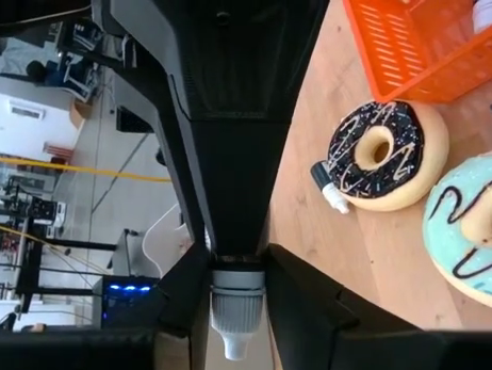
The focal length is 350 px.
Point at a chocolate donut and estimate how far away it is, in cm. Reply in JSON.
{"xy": [399, 126], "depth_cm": 22.2}
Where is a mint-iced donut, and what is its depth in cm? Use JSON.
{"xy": [490, 188], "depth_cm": 17.4}
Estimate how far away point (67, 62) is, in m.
4.40
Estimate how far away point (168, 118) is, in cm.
12.5
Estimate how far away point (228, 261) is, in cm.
9.9
